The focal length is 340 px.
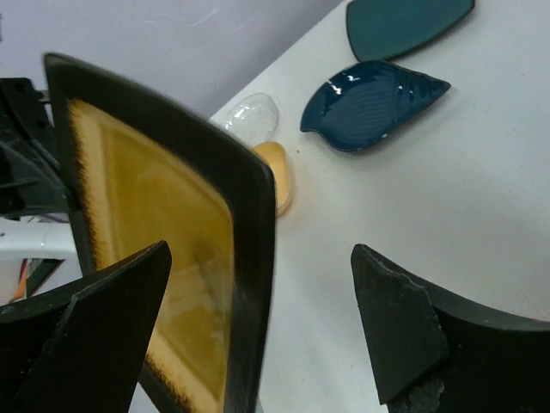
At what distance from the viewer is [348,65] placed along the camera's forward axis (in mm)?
576

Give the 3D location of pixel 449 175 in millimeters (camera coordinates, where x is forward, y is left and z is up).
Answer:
(413, -215, 45)

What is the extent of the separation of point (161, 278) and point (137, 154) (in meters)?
0.070

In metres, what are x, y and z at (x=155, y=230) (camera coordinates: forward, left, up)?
(0.181, 0.064, -0.010)

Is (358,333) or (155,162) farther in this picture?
(358,333)

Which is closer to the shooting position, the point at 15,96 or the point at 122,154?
the point at 122,154

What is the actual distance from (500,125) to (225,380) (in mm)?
425

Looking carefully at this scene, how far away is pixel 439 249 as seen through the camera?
1.267 ft

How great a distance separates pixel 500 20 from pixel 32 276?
3.809 feet

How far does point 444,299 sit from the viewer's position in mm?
84

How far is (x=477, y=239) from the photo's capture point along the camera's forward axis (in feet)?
1.209

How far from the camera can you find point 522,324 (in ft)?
0.199

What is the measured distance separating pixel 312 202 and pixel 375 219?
0.340ft

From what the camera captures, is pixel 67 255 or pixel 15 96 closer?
pixel 15 96

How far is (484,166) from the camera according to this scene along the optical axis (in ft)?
1.291

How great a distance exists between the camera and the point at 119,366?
10.0cm

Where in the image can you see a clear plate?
(250,116)

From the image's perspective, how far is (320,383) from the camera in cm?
40.3
